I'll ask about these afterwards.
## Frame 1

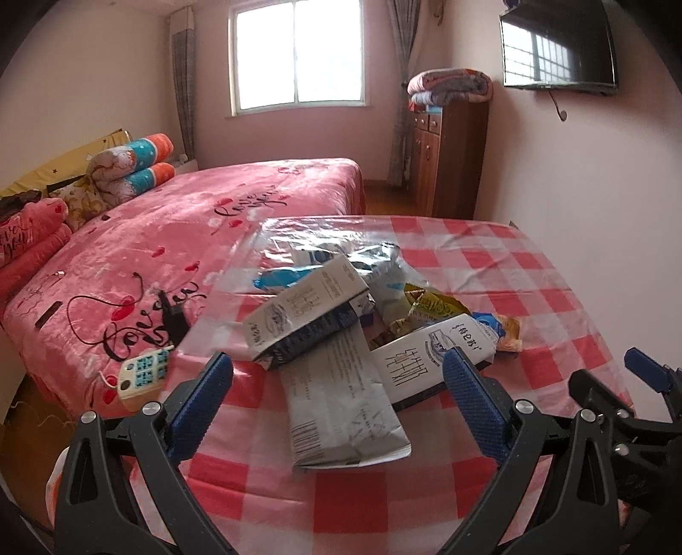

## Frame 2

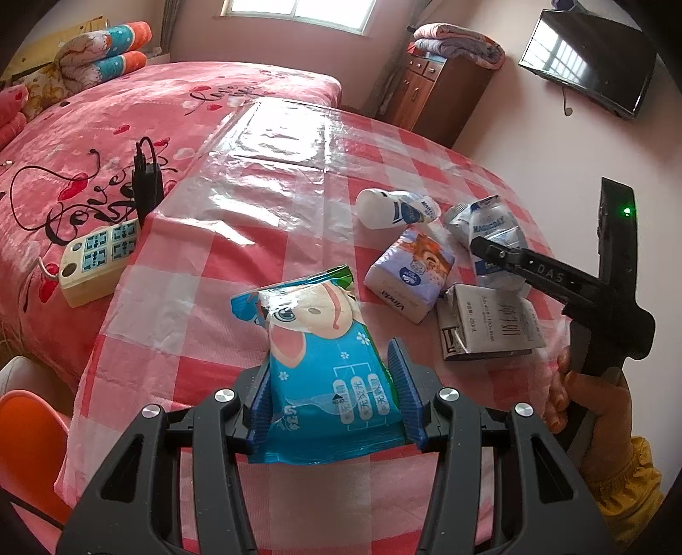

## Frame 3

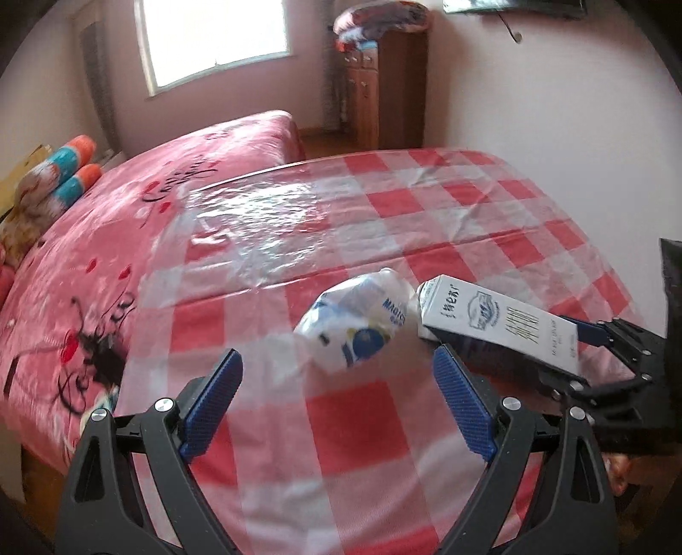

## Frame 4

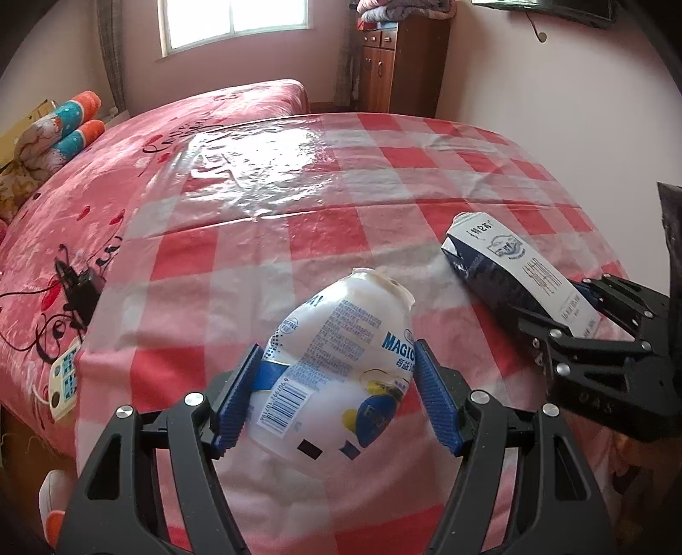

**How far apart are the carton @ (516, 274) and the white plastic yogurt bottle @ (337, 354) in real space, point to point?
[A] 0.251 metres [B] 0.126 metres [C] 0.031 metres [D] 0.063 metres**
B

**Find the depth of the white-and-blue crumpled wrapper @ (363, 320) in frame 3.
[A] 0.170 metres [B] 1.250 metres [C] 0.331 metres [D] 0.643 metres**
A

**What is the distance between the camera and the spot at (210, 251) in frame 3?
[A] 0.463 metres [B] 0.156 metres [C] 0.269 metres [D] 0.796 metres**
C

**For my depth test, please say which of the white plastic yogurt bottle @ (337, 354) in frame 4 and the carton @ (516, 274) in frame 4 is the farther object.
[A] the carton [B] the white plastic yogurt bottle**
A

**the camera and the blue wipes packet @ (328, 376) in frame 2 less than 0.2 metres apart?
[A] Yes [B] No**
A

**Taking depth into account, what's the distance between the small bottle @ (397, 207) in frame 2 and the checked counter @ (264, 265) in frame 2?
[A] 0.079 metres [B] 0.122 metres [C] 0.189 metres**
B

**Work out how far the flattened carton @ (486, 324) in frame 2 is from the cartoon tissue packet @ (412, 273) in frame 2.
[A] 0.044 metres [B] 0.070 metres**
B

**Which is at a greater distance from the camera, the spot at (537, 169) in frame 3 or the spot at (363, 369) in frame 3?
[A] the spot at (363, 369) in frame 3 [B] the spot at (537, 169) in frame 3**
B

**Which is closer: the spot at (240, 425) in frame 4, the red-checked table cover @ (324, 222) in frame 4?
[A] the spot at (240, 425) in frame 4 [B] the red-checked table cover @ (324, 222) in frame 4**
A

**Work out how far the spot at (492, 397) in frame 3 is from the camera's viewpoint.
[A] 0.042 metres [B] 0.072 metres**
B

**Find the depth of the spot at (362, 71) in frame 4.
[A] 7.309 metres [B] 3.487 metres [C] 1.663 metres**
C

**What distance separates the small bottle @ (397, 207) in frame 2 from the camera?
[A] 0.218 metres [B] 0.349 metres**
A

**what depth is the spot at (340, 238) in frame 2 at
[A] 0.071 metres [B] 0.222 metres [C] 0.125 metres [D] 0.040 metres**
B

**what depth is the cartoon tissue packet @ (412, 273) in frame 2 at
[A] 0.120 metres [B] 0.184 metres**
B

